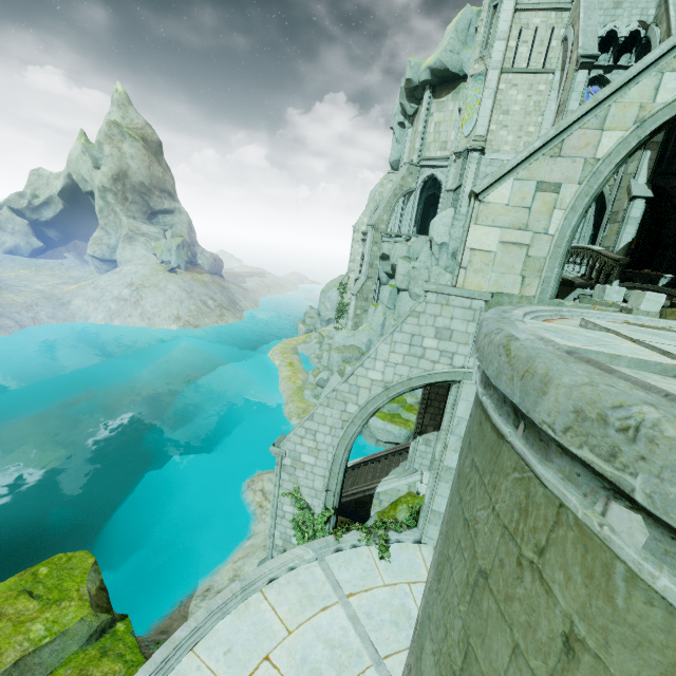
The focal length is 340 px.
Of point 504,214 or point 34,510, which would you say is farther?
point 34,510

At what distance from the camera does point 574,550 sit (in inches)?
53.1

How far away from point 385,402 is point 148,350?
1590 inches

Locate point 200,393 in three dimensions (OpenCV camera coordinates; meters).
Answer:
(-13.62, 5.48, 33.41)

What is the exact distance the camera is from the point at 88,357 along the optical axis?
3722cm

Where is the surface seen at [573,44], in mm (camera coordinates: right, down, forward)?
(13341, -16639, 19188)

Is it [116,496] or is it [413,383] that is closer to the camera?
[413,383]

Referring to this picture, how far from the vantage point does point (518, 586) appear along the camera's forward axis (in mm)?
1636

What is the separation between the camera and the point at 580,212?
24.4 ft

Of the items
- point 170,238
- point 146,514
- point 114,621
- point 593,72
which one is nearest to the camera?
point 114,621

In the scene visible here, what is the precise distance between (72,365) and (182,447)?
60.0ft

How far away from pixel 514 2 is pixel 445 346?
26.8 meters

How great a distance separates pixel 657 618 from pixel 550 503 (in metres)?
0.47

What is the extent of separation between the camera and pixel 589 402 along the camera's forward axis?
4.09 feet

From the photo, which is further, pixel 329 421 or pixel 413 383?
pixel 329 421

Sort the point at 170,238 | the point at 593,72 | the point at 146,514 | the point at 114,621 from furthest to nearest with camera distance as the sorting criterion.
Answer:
the point at 170,238 > the point at 593,72 > the point at 146,514 > the point at 114,621

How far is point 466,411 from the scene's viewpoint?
909 cm

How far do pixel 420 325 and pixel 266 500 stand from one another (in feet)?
44.5

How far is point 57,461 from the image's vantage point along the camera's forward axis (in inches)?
1099

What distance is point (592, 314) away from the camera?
413cm

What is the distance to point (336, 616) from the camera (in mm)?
7965

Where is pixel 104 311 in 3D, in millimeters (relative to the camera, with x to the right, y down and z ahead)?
(-30110, -3466, 43500)

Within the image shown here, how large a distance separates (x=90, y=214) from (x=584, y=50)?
3057 inches
